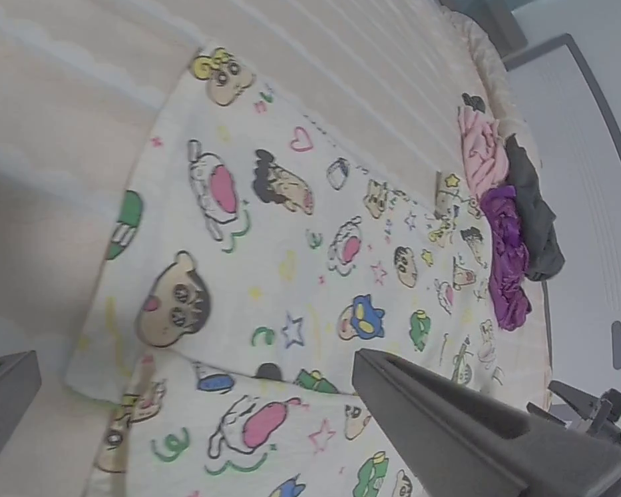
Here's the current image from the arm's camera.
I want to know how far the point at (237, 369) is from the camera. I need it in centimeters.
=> 18.8 cm
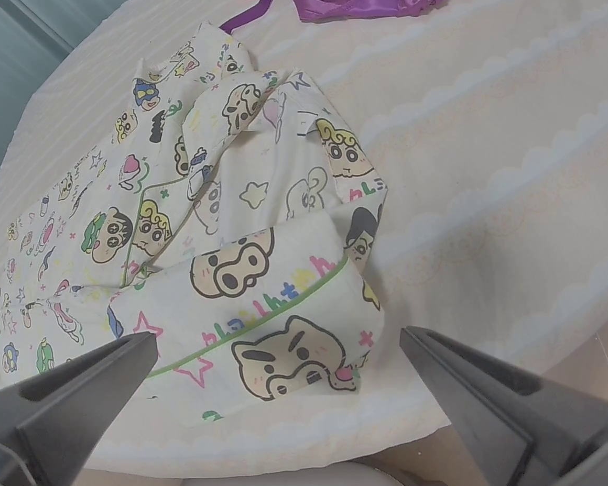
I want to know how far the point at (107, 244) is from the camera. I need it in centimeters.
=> 21.8 cm
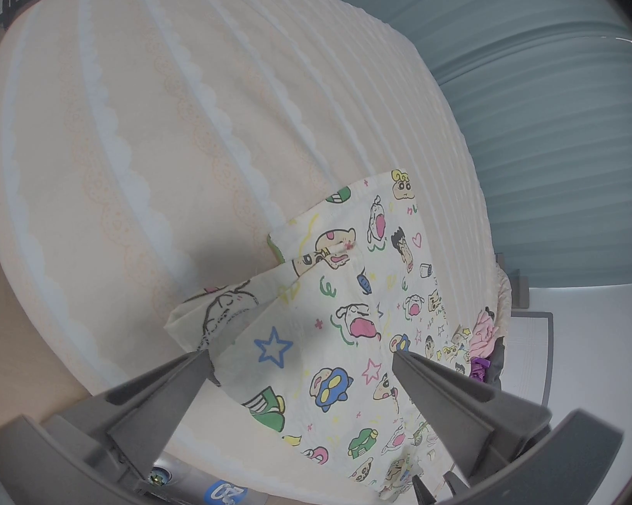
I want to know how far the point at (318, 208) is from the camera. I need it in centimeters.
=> 17.3 cm
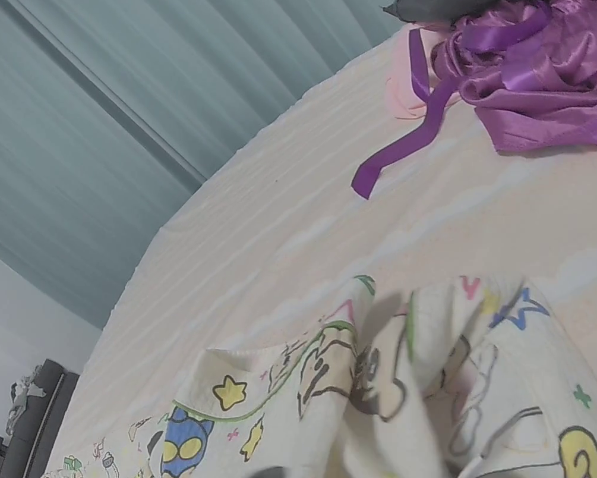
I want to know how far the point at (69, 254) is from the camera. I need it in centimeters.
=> 186.0 cm
